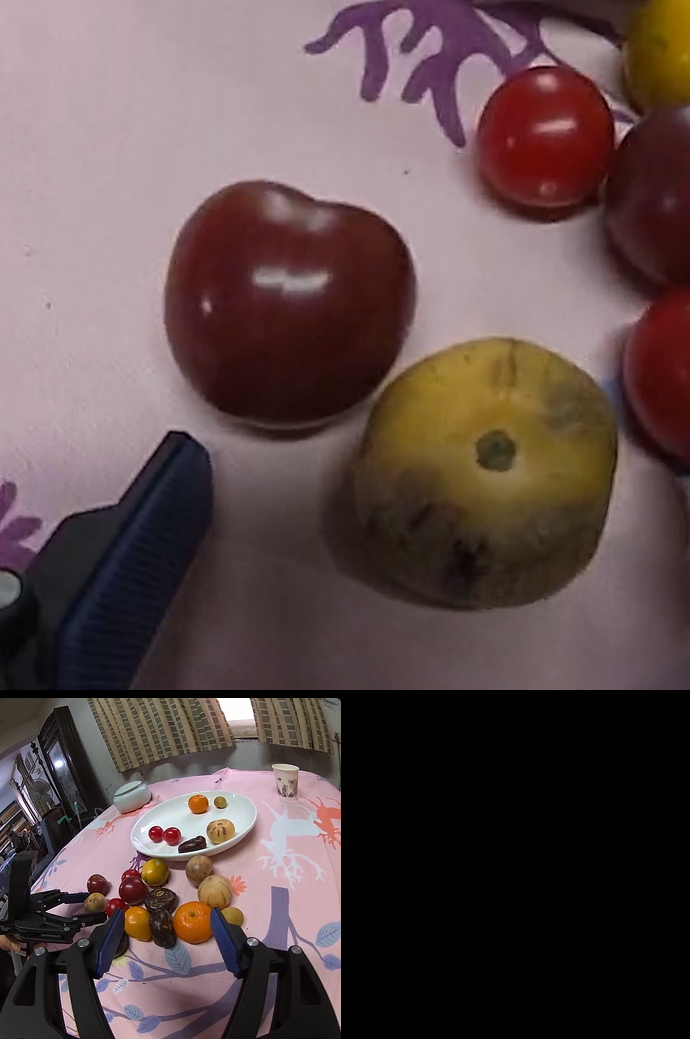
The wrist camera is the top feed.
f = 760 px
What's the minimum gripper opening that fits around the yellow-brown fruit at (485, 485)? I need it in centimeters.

That'd be about 3.7 cm.

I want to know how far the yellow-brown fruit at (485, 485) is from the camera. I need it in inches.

That's 3.9 in.

